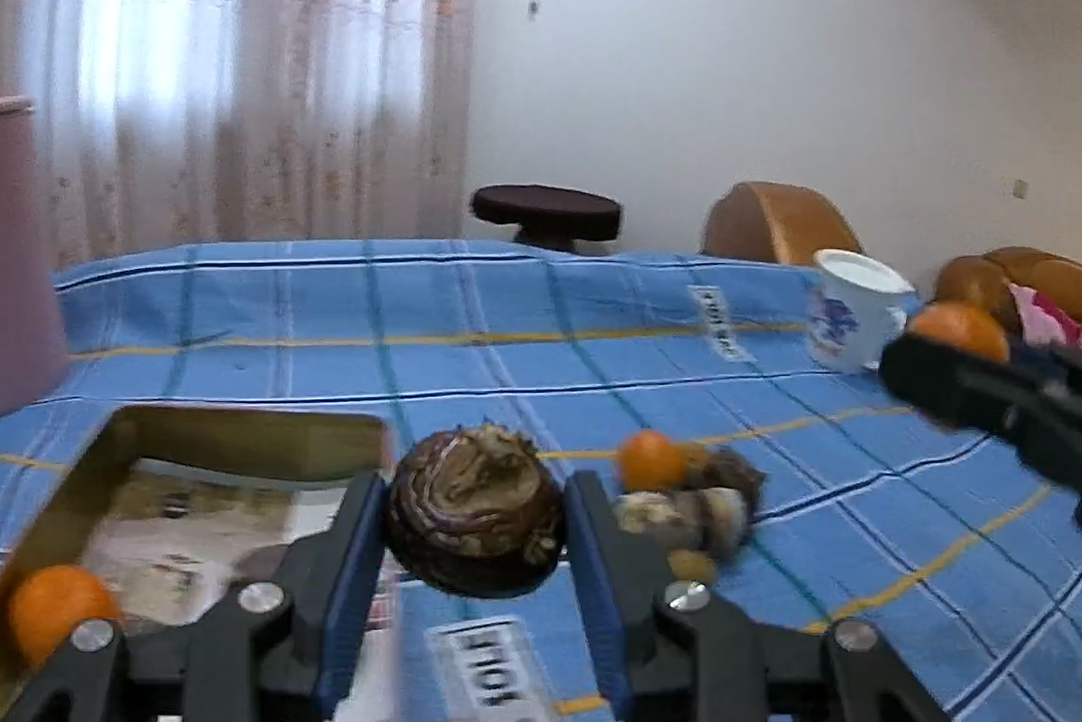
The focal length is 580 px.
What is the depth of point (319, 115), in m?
1.58
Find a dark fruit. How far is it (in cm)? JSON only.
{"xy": [472, 512], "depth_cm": 10.7}
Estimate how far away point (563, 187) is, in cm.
260.8
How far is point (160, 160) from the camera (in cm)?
110.5
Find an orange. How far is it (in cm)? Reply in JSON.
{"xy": [651, 461], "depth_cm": 29.3}
